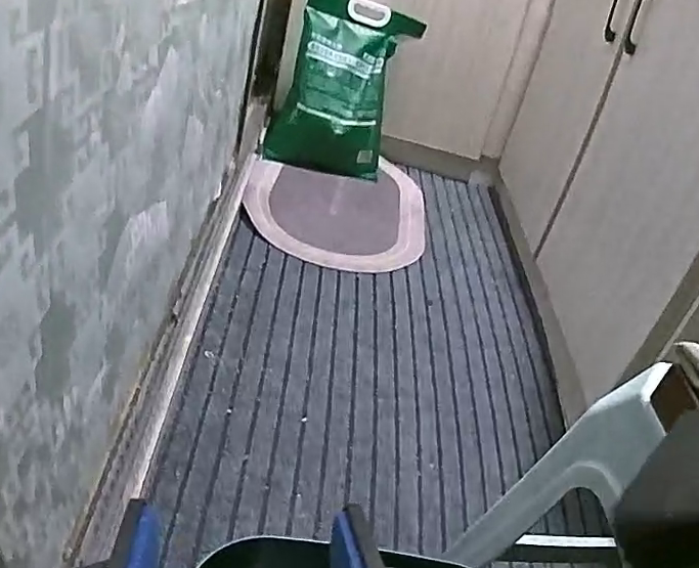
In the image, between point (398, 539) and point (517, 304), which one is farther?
point (517, 304)

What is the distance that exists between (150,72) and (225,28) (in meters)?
0.302

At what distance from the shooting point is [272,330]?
3.159ft

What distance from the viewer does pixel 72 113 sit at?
289 millimetres

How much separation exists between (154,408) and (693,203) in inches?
28.29

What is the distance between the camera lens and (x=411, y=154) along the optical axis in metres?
1.589

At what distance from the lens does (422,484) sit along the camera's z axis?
79.9cm

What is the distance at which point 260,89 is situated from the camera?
58.94 inches

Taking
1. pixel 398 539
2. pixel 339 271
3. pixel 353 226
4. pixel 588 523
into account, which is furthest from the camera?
pixel 353 226

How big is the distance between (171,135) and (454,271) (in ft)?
2.619

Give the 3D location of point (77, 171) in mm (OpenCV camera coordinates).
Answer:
(-146, -65, 318)

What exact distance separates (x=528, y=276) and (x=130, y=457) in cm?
91.2

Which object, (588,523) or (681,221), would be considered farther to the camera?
(588,523)

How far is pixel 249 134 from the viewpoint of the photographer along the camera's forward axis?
1.302 metres

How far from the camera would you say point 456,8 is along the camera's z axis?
1.358 meters

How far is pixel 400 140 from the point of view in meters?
1.570

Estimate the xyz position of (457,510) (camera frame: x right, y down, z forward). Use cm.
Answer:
(14.9, 29.0, 78.1)

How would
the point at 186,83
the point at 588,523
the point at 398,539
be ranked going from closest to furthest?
the point at 186,83
the point at 398,539
the point at 588,523

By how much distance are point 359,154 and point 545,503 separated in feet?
3.690

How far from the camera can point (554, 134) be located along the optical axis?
1251 mm

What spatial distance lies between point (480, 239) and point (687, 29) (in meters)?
0.705

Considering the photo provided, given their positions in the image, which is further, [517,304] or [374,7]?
[374,7]

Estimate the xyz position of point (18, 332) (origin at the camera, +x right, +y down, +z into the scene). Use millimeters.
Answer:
(-161, 21, 278)
